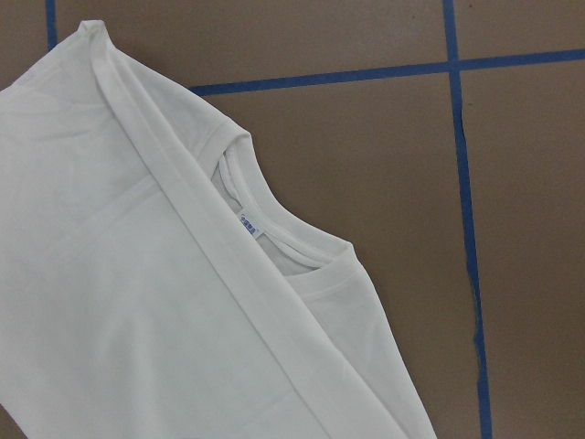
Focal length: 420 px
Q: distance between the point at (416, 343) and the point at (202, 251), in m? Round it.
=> roughly 0.22 meters
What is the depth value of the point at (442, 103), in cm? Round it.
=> Maybe 40 centimeters.
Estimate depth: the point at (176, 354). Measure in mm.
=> It's 384 millimeters away.
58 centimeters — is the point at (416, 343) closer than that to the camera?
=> yes
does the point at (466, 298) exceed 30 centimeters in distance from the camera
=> yes
